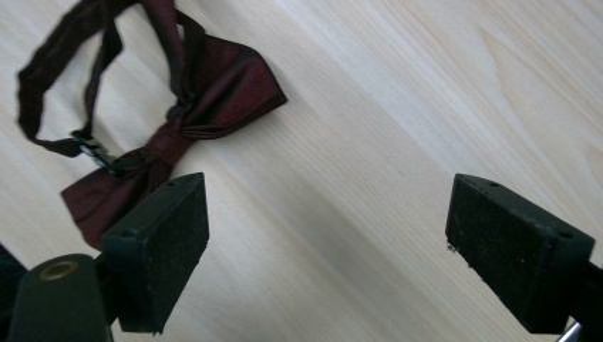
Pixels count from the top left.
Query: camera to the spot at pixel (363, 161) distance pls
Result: about 16.9 centimetres
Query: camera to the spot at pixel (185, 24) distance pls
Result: about 16.1 centimetres
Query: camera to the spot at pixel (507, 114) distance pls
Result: about 17.0 centimetres
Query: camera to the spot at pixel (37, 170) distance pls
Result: about 16.1 centimetres
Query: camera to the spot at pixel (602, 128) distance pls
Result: about 17.2 centimetres
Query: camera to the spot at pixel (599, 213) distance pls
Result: about 17.3 centimetres
